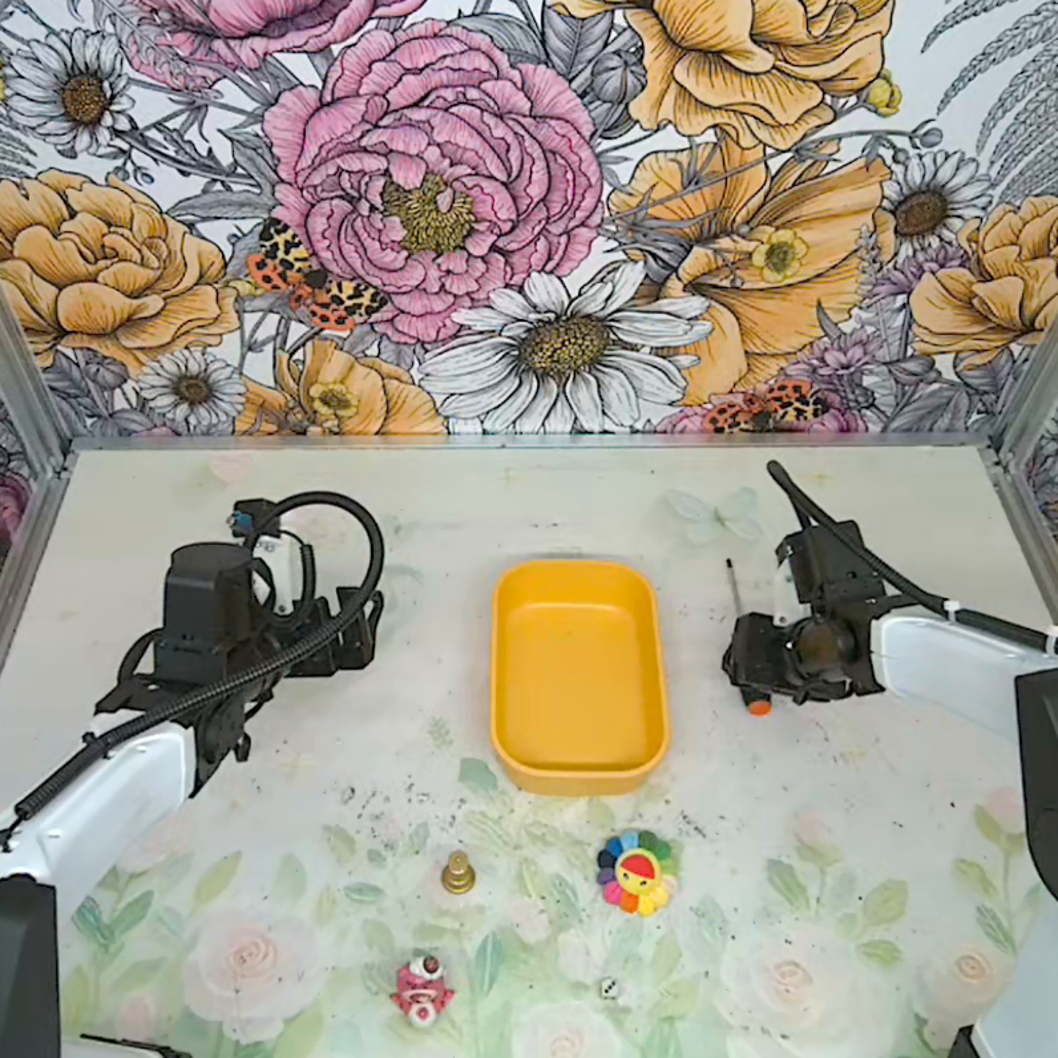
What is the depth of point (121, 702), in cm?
64.4
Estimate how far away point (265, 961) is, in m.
0.85
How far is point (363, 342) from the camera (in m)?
1.17
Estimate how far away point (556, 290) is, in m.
1.11
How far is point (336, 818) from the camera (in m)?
0.93
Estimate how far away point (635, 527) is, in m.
1.17
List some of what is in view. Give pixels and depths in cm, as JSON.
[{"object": "pink white small toy", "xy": [420, 992], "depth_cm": 78.8}, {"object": "multicolour round toy", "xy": [637, 873], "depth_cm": 88.5}]
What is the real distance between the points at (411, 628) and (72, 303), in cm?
52.2
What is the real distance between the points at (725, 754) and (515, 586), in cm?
26.2
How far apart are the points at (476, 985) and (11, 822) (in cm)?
46.1
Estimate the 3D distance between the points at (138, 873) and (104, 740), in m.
0.38
